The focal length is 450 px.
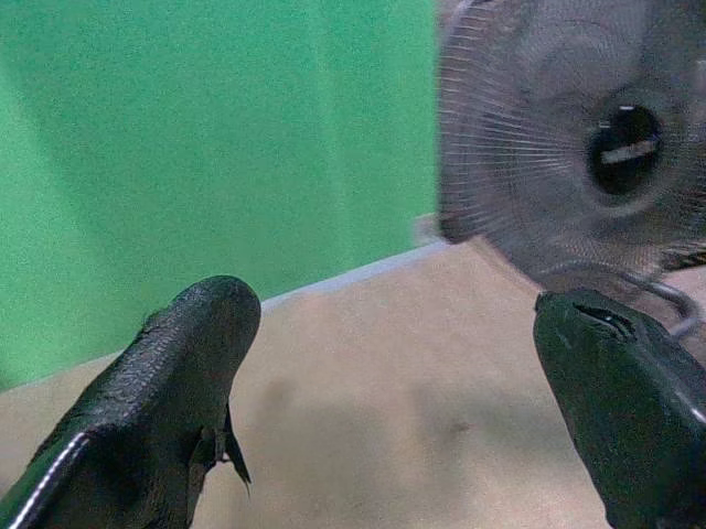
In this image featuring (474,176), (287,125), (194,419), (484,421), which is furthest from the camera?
(474,176)

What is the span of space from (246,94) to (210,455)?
0.26 m

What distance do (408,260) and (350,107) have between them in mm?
134

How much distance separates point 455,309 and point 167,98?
232 millimetres

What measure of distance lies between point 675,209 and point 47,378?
638 millimetres

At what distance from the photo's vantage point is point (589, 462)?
81mm

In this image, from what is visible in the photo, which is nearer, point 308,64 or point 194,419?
point 194,419

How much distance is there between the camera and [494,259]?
367mm

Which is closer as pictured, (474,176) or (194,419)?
(194,419)

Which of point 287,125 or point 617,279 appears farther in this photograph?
point 617,279

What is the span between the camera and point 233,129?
0.954ft

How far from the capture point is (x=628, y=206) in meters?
0.52

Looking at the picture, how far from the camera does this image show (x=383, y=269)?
1.226 feet

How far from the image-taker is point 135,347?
70mm

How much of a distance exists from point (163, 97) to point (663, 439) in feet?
0.94

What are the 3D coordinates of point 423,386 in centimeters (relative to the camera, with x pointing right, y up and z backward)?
(3.8, -7.1, -26.6)

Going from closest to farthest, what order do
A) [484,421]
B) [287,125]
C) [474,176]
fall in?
[484,421]
[287,125]
[474,176]

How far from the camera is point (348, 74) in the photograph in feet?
1.00

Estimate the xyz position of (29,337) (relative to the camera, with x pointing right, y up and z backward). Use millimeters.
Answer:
(-217, -47, -294)

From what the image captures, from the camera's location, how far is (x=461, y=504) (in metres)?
0.20

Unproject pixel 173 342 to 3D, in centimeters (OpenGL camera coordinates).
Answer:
(-2.8, -1.2, -6.9)

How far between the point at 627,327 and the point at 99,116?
284 mm

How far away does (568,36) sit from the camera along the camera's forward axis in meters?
0.45
